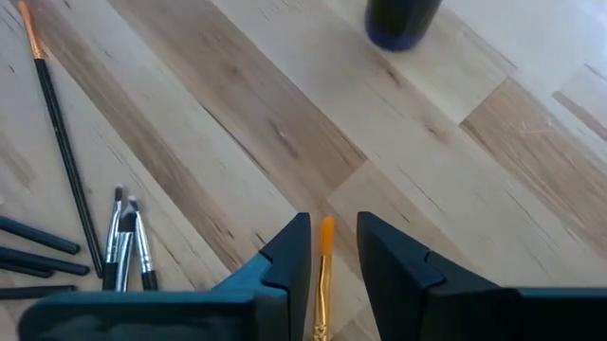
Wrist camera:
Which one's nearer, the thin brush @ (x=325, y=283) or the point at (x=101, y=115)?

the thin brush @ (x=325, y=283)

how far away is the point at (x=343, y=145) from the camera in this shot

6.1 inches

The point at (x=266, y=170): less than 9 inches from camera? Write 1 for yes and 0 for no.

1

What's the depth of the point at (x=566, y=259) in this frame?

5.5 inches

